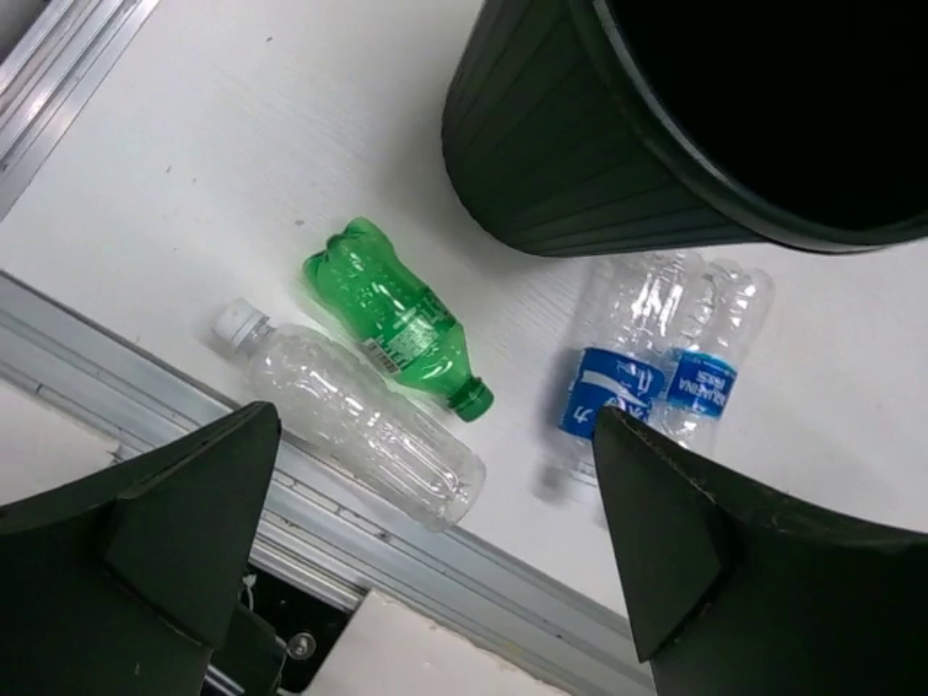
Where does the green bottle at [358, 279] sit laterally compared with the fingertips (m)? No need to be exact. Return JSON. Positive means right. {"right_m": -0.06}
Given the gripper's current pointing direction, how far ahead of the fingertips is the green bottle at [358, 279] (m)? No need to be exact. Return JSON. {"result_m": 0.19}
